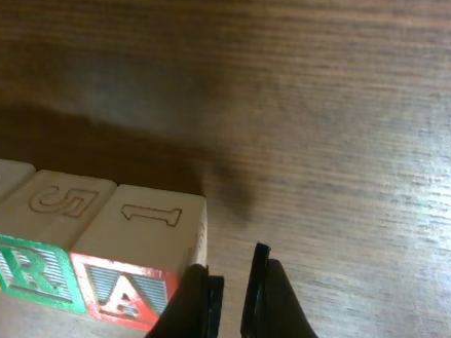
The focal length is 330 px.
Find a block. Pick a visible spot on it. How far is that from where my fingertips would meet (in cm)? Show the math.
Where the fingertips would meet: at (212, 282), depth ≈ 9.5 cm
Block: at (27, 233), depth ≈ 8.9 cm
Ahead = object depth − fingertip depth = 8.9 − 9.5 = -0.6 cm
Right of the fingertips ≈ -5.0 cm
Down from the fingertips ≈ -1.5 cm
Straight-line distance = √(ahead² + right² + down²) = √((-0.6)² + (-5.0)² + (-1.5)²) = 5.3 cm
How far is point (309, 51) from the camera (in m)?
0.077
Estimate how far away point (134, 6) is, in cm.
8.0
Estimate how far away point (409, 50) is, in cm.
7.2
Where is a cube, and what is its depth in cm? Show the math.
Pixel: (141, 242)
Edge pixels: (92, 316), (185, 194)
Span in pixels = √((185 − 92)² + (316 − 194)²) = 153 px
Real span ≈ 4.5 cm
Distance = focal length × real span / span in pixels = 330 × 4.5 / 153 = 9.7 cm
